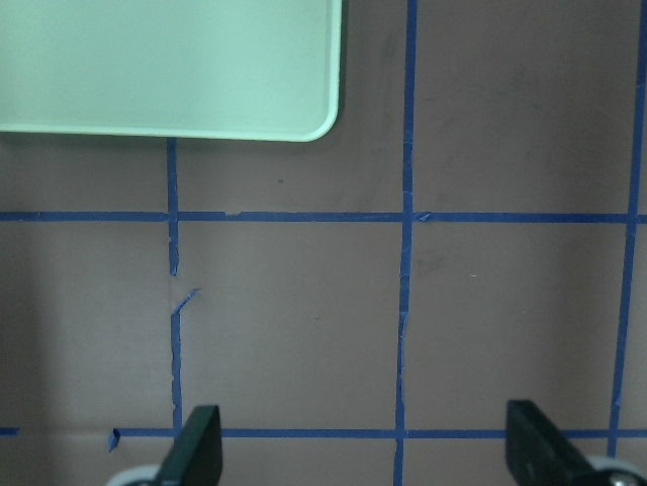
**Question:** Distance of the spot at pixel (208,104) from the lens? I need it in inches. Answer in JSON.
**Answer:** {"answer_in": 18.6}

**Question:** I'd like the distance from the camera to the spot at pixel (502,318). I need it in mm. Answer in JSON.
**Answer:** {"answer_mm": 507}

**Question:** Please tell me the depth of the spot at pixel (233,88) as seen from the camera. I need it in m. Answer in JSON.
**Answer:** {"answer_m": 0.472}

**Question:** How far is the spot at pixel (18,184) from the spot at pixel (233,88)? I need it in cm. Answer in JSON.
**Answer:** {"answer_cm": 24.3}

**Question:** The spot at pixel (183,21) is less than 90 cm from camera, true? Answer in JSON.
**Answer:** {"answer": true}

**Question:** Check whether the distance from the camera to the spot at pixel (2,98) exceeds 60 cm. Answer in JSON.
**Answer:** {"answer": false}

